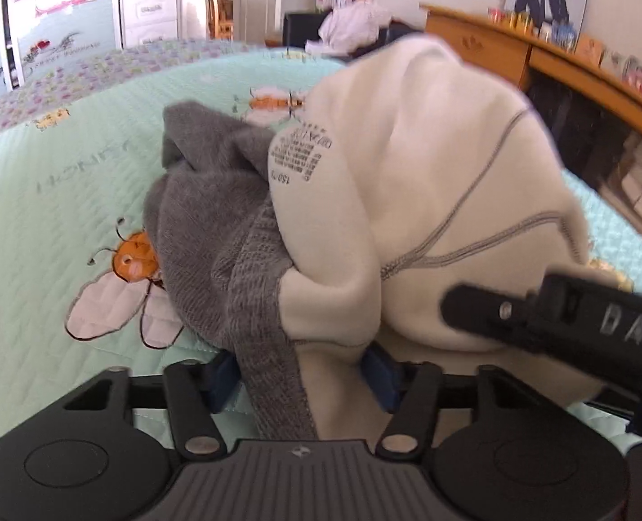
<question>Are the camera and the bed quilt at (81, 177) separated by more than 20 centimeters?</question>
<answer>Yes.</answer>
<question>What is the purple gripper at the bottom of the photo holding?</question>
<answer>The gripper is black, not purple; it's at a bunched-up garment.</answer>
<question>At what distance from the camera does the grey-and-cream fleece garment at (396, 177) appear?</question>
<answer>14.6 centimeters.</answer>
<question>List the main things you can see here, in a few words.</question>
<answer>Fleece garment, quilted cover, black gripper, wooden desk, white drawers</answer>
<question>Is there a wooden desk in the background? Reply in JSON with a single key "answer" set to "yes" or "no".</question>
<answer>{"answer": "yes"}</answer>
